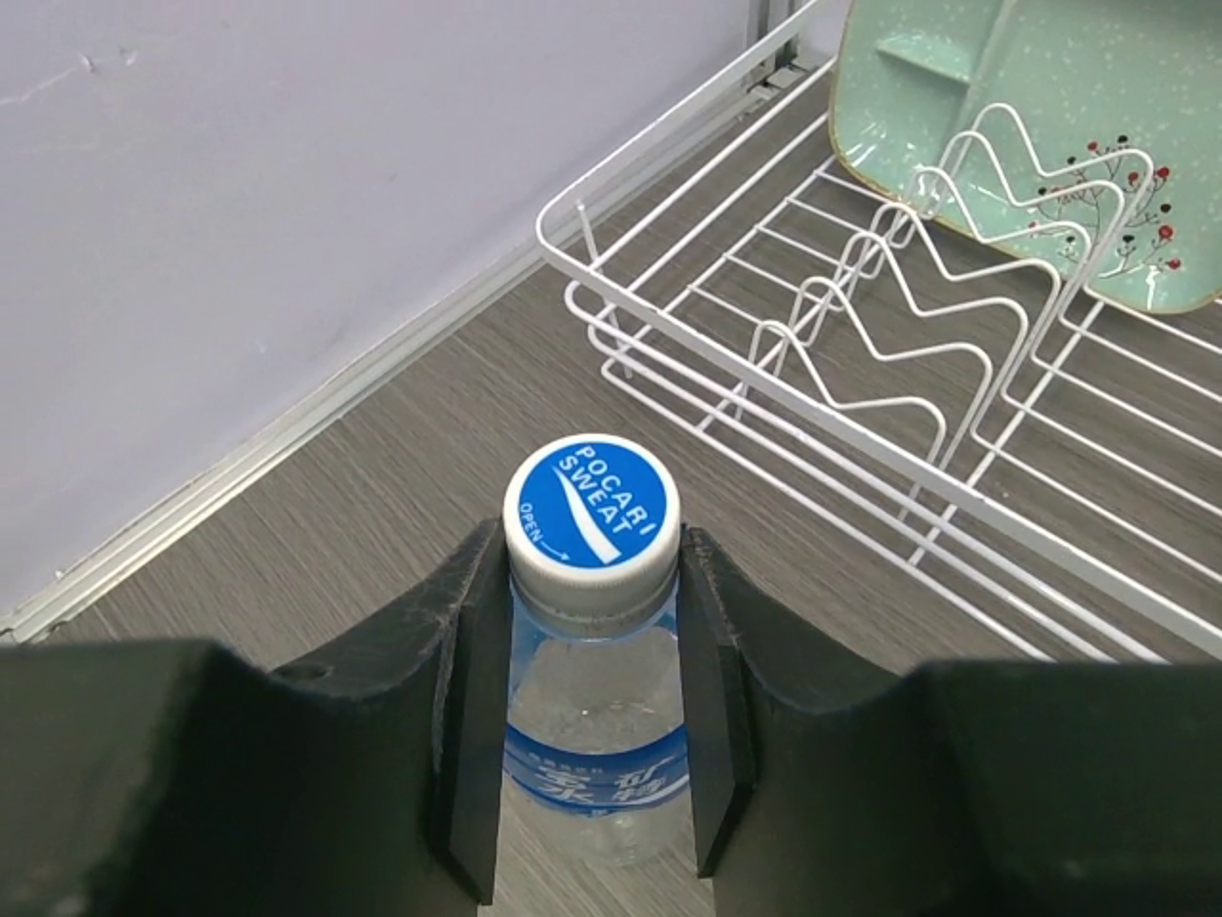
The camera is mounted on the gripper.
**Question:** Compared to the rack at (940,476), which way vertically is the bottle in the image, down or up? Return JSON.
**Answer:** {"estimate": "down"}

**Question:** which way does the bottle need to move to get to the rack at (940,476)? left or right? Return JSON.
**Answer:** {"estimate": "right"}

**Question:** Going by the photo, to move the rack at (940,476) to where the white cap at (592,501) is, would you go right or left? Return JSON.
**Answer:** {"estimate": "left"}

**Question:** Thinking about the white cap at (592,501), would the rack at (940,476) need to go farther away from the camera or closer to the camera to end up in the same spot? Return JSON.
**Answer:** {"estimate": "closer"}

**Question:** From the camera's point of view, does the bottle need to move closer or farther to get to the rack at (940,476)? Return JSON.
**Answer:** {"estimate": "farther"}

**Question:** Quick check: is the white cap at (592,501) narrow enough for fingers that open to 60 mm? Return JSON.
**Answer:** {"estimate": true}

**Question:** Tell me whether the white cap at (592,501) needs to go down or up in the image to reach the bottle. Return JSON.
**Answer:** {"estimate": "down"}

